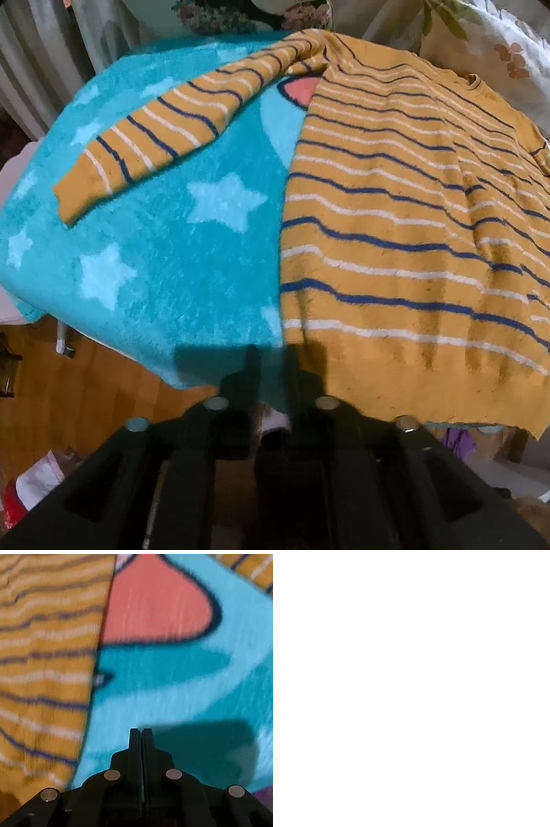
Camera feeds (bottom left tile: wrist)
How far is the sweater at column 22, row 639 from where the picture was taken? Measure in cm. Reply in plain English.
From the lens, the sweater at column 22, row 639 is about 17.6 centimeters away.
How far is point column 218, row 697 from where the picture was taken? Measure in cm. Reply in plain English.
From the lens, point column 218, row 697 is about 14.3 centimeters away.
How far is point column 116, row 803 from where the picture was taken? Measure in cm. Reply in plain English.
From the lens, point column 116, row 803 is about 6.6 centimeters away.
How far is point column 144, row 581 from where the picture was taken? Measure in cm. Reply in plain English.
From the lens, point column 144, row 581 is about 17.9 centimeters away.
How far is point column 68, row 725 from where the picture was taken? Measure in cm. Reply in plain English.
From the lens, point column 68, row 725 is about 15.0 centimeters away.
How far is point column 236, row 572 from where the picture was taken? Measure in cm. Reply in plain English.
From the lens, point column 236, row 572 is about 16.0 centimeters away.
